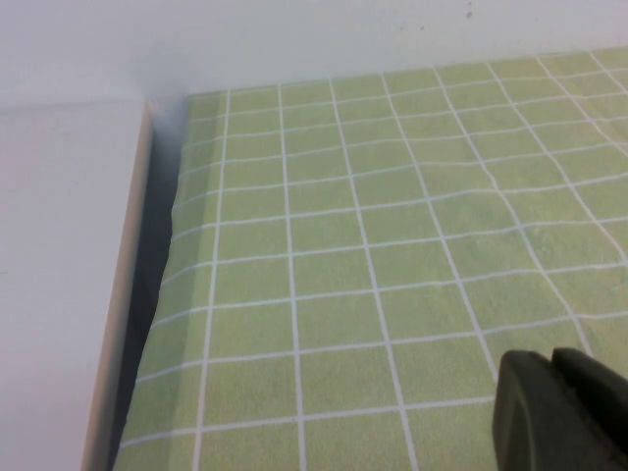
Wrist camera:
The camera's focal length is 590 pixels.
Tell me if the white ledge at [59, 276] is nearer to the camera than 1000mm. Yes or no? yes
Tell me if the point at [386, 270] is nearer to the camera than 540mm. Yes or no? yes
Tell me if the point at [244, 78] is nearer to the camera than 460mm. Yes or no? no
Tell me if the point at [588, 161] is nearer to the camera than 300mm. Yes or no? no
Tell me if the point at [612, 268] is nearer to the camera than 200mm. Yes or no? no
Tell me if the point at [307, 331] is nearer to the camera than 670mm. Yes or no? yes
